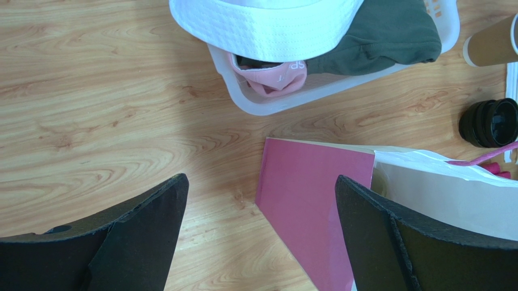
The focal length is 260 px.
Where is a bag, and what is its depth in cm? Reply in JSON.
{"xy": [455, 193], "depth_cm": 31.1}
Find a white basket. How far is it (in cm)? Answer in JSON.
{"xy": [324, 84], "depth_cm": 33.1}
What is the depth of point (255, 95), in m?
0.328
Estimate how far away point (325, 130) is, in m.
0.444
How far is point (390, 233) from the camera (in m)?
0.084
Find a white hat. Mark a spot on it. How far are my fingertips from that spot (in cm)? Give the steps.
Where the fingertips would meet: pixel (261, 181), depth ≈ 14.9 cm
White hat: pixel (270, 30), depth ≈ 26.4 cm
Forward = object depth − fingertip depth = 26.4 − 14.9 = 11.5 cm
Right of the fingertips ≈ 0.9 cm
Down from the fingertips ≈ -13.7 cm
Straight-line distance = √(forward² + right² + down²) = √(11.5² + 0.9² + (-13.7)²) = 17.9 cm
